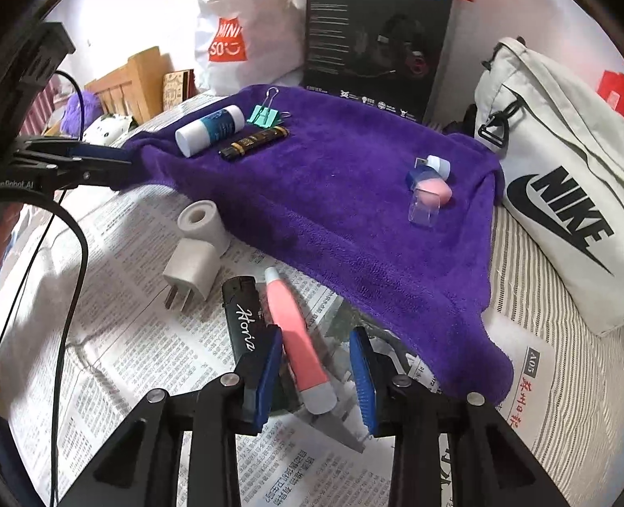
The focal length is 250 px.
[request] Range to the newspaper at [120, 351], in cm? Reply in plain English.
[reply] In this image, the depth of the newspaper at [120, 351] is roughly 11.7 centimetres.
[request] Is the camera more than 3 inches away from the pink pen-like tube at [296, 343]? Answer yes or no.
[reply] yes
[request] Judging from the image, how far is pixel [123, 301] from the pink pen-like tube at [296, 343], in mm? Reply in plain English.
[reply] A straight line from pixel [123, 301] to the pink pen-like tube at [296, 343] would be 129 millimetres long.
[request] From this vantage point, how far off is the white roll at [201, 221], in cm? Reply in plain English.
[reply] The white roll at [201, 221] sits 14.4 centimetres from the camera.
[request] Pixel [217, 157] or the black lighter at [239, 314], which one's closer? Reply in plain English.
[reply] Comparing the black lighter at [239, 314] and pixel [217, 157], the smaller distance from the camera belongs to the black lighter at [239, 314].
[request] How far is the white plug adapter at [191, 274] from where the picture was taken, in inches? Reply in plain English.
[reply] In camera coordinates, the white plug adapter at [191, 274] has a depth of 5.0 inches.
